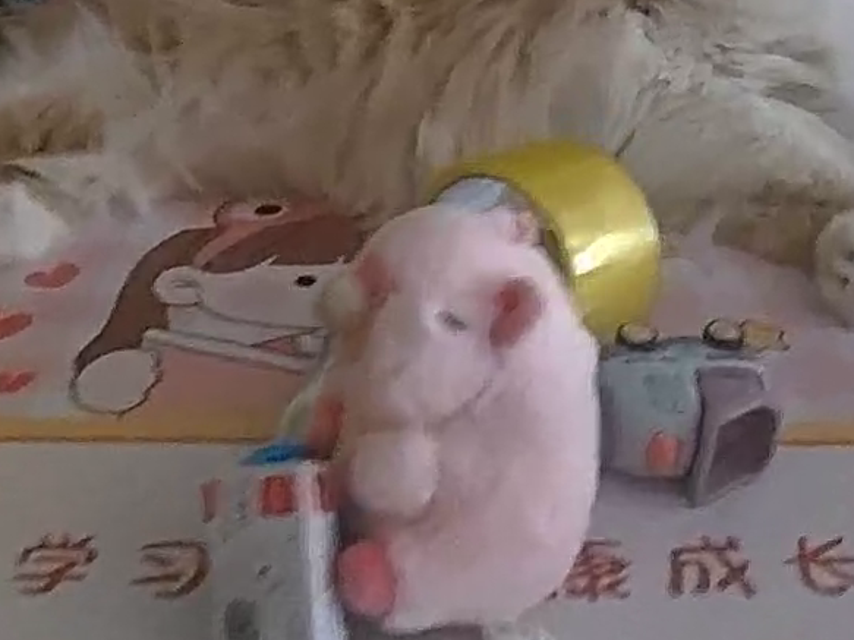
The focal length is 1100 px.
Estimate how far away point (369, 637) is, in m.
0.294
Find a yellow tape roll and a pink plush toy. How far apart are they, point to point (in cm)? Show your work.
Yellow tape roll: at (592, 214), depth ≈ 33.5 cm
Pink plush toy: at (454, 413), depth ≈ 25.8 cm
Offset in the image plane ≈ 8.1 cm
Depth offset = 33.5 − 25.8 = 7.7 cm
Straight-line distance = √(offset in the image plane² + depth offset²) = √(8.1² + 7.7²) = 11.2 cm
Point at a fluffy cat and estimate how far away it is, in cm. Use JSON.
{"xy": [714, 49], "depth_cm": 49.1}
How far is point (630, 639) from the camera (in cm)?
29.0
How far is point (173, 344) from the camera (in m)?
0.427
